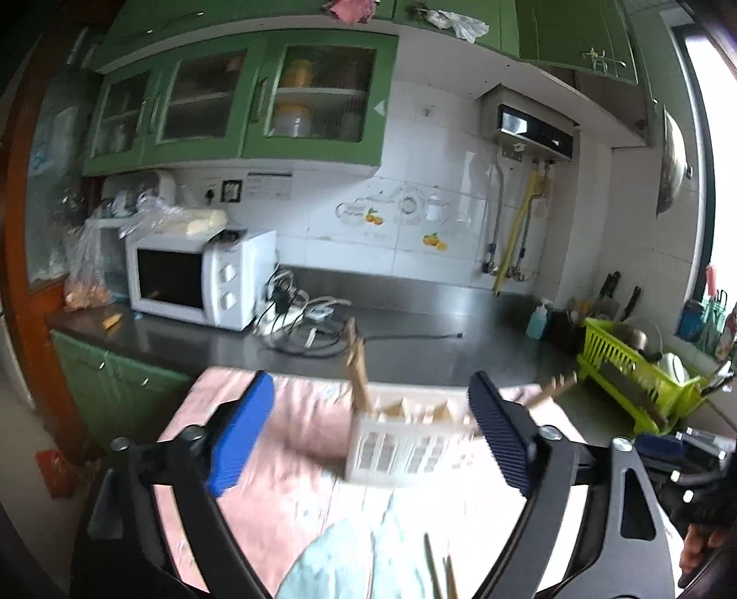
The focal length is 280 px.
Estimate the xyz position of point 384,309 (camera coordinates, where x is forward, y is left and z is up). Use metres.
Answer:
(1.079, -0.049, -0.044)

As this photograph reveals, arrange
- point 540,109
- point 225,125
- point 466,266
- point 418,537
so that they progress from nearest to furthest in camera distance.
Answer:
point 418,537
point 225,125
point 540,109
point 466,266

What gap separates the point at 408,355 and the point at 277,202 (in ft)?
2.292

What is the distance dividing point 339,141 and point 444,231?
0.560 meters

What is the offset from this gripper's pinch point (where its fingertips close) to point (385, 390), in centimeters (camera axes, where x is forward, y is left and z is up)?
(21.7, -1.8, -8.3)

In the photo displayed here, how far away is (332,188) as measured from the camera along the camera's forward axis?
0.957 m

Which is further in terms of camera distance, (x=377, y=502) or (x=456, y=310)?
(x=456, y=310)

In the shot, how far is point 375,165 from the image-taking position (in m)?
0.651

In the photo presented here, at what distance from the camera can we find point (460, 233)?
3.416ft

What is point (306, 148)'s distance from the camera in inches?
24.54

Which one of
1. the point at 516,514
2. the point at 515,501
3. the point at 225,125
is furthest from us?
the point at 225,125

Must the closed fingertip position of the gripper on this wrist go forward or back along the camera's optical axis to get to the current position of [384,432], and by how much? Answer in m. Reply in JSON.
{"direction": "forward", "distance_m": 0.164}

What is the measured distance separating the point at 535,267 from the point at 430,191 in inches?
22.30

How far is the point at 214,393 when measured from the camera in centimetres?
45.5

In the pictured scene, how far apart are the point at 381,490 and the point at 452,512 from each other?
0.345 feet

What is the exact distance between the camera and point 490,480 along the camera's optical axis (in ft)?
1.145

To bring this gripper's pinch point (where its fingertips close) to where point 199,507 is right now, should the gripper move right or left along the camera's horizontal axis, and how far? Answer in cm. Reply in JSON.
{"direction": "left", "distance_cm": 4.2}

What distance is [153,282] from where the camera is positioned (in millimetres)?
664

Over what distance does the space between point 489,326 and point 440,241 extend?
15.22 inches

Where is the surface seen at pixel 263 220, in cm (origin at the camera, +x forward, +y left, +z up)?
(97.3, 39.9, 28.5)

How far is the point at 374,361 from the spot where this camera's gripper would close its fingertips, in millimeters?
591

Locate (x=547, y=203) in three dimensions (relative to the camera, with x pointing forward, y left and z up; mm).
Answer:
(996, -750, 401)

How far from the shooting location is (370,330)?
0.882 metres

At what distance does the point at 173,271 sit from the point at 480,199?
108.2cm

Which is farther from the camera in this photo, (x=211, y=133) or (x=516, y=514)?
(x=211, y=133)

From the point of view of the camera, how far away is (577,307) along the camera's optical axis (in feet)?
3.091

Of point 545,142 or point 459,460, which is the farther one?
point 545,142
